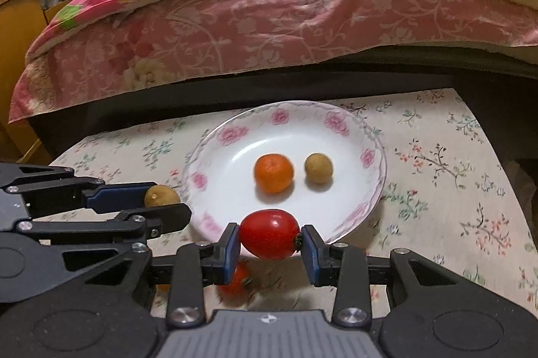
- What's the camera depth reading for the mandarin near x=272, y=170 (mm)?
- About 247 millimeters
- How wide does the hand have to open to take the mandarin near x=272, y=170 (mm)?
- About 35 millimeters
- depth of the pink flowered bedcover near x=241, y=26
I need it in mm.
- About 309 millimeters
